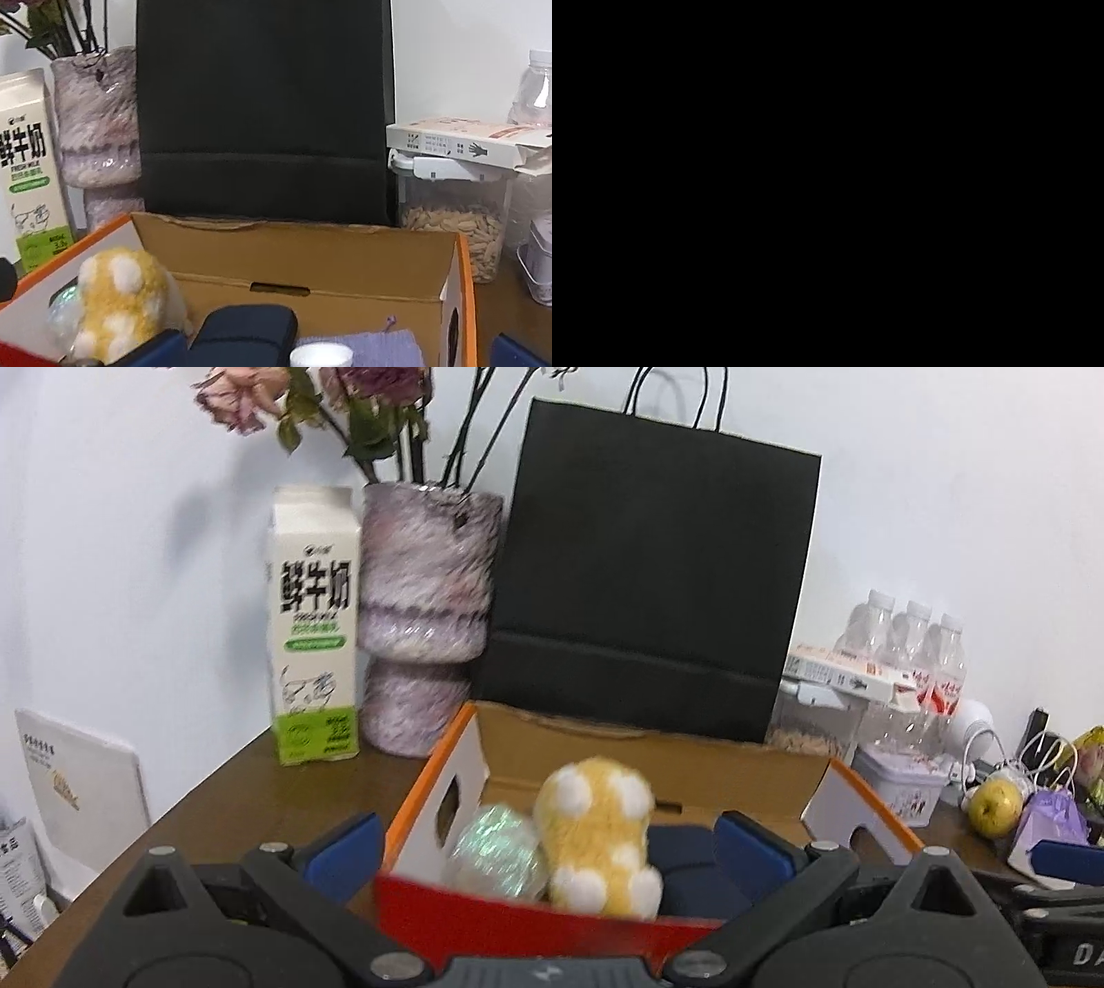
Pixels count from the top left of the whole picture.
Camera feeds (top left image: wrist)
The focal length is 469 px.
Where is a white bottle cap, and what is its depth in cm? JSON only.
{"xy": [320, 365], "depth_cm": 28.3}
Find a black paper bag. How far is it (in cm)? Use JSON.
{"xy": [264, 73], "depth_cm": 39.0}
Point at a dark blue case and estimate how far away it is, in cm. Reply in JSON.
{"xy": [240, 353], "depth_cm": 28.4}
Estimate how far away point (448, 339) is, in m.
0.32
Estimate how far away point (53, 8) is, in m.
0.37
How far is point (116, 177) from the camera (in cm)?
44.9
